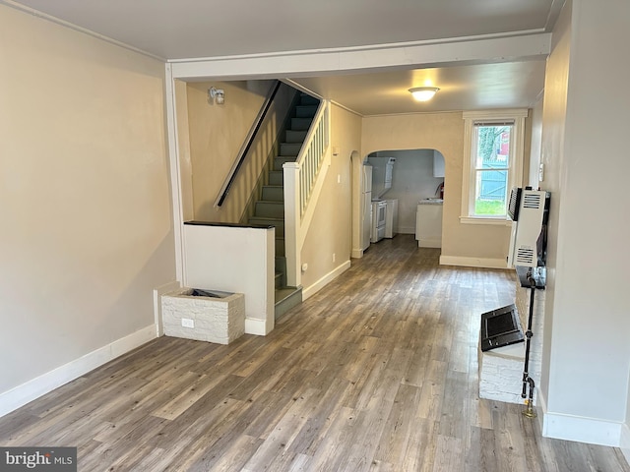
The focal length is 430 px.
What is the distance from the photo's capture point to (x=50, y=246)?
2748 mm

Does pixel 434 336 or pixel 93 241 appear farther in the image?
pixel 434 336

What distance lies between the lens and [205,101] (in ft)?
14.0

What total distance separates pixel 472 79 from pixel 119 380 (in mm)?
4110

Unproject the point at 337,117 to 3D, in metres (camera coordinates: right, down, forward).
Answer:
(0.30, -1.61, 5.87)

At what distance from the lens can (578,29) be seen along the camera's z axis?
2059 millimetres

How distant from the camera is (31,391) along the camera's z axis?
2686 millimetres

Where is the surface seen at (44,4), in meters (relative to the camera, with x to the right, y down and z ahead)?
(-1.53, -1.31, 2.44)

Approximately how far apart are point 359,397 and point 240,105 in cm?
357

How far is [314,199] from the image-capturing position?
16.7 feet

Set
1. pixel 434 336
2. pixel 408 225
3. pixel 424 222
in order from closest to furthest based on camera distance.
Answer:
pixel 434 336
pixel 424 222
pixel 408 225

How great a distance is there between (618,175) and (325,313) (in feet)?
9.82

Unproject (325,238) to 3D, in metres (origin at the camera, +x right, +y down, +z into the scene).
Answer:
(0.13, 0.03, 5.63)

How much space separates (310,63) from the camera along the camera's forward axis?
3305mm

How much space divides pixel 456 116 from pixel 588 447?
17.4 feet

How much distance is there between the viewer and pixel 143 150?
347 centimetres

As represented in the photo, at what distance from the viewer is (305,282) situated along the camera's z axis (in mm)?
5055

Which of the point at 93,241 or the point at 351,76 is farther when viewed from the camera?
the point at 351,76

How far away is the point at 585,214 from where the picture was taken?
7.04 ft

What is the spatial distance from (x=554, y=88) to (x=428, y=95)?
2274 mm

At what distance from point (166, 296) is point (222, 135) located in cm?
189

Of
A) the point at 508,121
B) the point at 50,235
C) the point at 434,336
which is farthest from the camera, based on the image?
the point at 508,121

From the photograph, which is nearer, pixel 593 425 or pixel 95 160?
pixel 593 425
